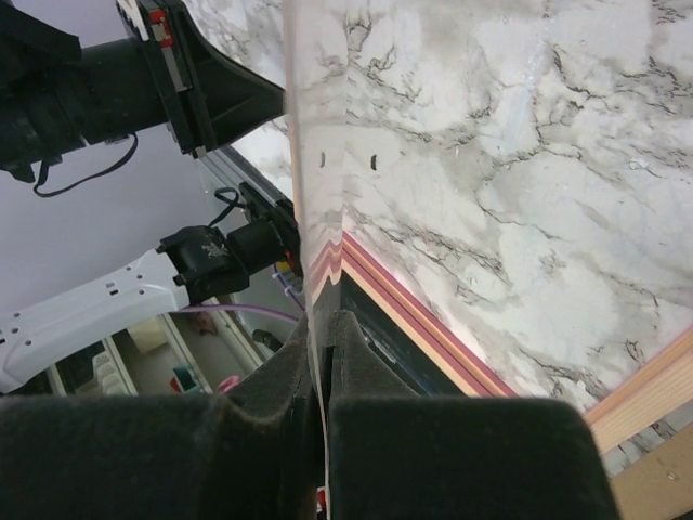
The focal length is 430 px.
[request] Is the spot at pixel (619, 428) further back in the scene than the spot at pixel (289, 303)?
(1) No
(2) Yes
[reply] 1
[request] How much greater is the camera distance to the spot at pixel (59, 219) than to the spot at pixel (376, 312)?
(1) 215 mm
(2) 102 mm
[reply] 1
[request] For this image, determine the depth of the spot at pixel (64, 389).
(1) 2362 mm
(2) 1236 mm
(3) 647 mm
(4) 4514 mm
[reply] 1
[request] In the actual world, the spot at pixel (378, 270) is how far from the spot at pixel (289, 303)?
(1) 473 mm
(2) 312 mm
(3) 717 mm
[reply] 2
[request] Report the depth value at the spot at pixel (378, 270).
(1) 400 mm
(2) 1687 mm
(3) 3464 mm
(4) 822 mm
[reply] 1
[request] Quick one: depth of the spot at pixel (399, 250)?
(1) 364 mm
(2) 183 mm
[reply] 1
